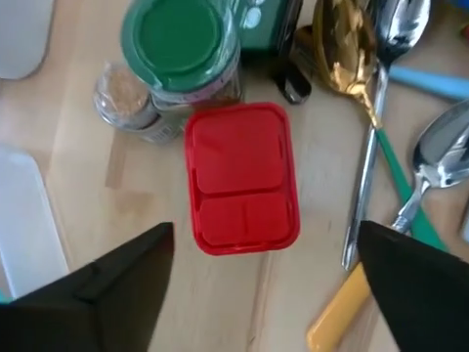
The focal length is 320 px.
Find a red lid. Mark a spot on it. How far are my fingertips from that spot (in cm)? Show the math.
Where the fingertips would meet: pixel (267, 234), depth: about 11.0 cm
Red lid: pixel (238, 143), depth: about 13.8 cm
Ahead = object depth - fingertip depth = 13.8 - 11.0 = 2.8 cm
Right of the fingertips: about -1.0 cm
Down from the fingertips: about -3.5 cm
Total distance = sqrt(ahead^2 + right^2 + down^2) = sqrt(2.8^2 + (-1.0)^2 + (-3.5)^2) = 4.6 cm
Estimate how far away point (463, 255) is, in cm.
20.6
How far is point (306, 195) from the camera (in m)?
0.215
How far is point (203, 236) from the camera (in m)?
0.137
